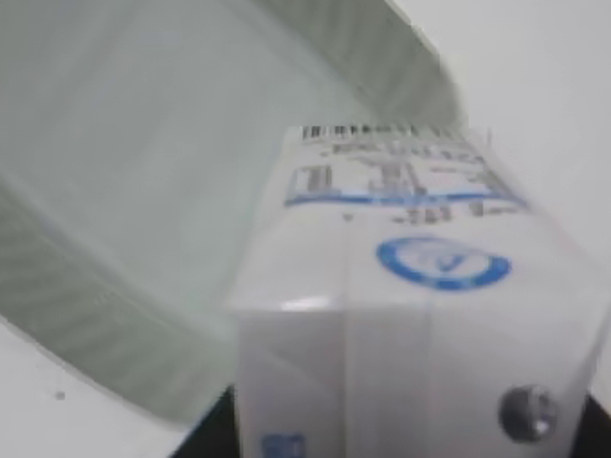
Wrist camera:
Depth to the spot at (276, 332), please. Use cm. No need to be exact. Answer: roughly 8cm
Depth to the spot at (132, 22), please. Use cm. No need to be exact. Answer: roughly 37cm
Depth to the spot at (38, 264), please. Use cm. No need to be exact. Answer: roughly 36cm
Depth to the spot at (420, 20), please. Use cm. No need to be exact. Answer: roughly 36cm
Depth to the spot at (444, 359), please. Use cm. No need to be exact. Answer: roughly 8cm
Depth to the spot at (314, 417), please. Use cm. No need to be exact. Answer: roughly 8cm
